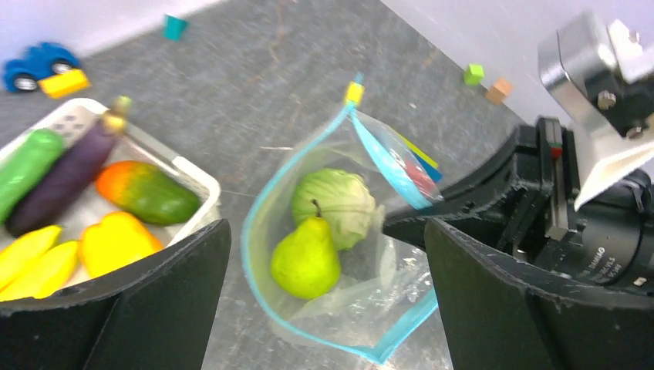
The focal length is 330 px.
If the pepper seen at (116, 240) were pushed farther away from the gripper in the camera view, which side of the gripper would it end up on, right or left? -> left
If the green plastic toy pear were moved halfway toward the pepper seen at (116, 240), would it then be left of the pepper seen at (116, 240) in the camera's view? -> no
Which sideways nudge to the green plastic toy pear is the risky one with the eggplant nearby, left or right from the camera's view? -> left
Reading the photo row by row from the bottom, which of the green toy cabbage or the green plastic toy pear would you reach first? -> the green plastic toy pear
